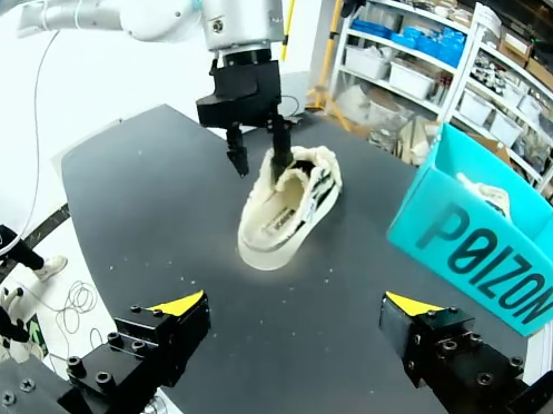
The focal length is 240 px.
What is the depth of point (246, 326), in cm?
25.2
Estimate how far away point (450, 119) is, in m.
1.65
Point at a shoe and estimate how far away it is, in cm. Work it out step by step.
Location: (279, 201)
Endpoints: (251, 191), (319, 220)
Apparent size = sqrt((319 - 251)^2 + (220 - 191)^2) = 74 px
Actual size ≈ 10.4 cm
Distance = focal length * actual size / apparent size = 240 * 10.4 / 74 = 33.7 cm
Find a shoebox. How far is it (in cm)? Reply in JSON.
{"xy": [485, 253], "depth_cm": 26.2}
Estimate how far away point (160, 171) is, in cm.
40.9
